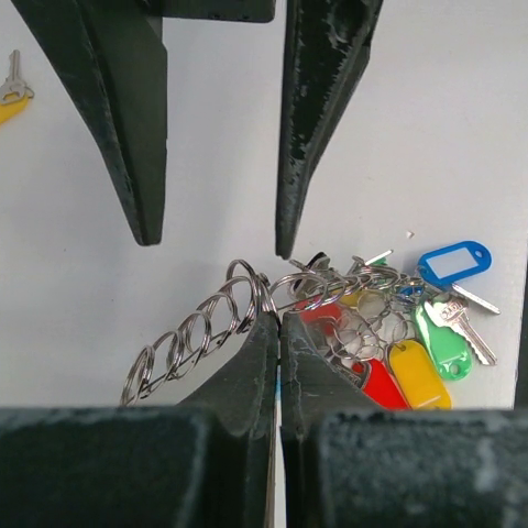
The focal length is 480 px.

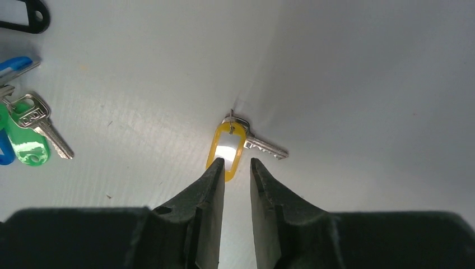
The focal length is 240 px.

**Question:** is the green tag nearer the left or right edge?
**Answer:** Left

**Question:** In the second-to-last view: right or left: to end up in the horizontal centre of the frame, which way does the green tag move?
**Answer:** Left

